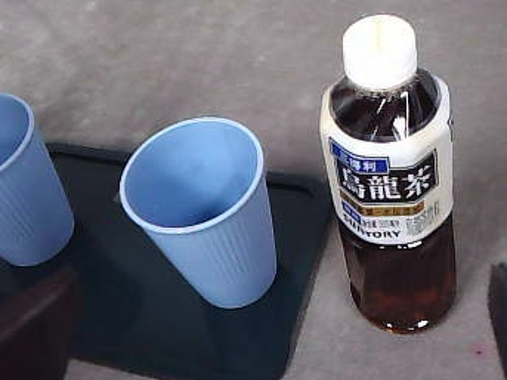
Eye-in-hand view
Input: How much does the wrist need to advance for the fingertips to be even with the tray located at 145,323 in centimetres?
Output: 25.1
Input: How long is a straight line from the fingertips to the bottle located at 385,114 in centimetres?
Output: 16.9
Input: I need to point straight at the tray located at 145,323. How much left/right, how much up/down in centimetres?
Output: 8.9 left and 20.0 down
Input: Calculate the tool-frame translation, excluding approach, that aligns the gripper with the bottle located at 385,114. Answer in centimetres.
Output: 4.2 right and 2.5 down
